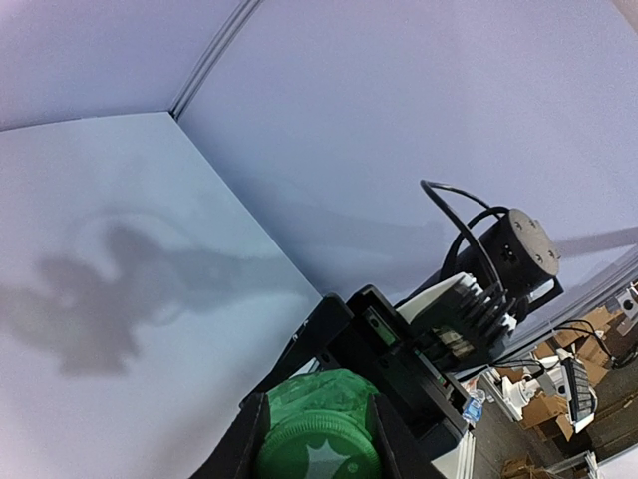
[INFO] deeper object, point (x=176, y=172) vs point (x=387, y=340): Point (x=176, y=172)
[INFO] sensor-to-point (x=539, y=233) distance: 21.0 cm
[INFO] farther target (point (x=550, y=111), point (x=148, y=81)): Point (x=148, y=81)
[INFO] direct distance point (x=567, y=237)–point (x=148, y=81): 100.1 cm
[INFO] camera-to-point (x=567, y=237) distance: 58.8 cm
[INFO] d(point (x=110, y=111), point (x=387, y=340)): 77.1 cm
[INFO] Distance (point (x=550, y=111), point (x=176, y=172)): 79.4 cm
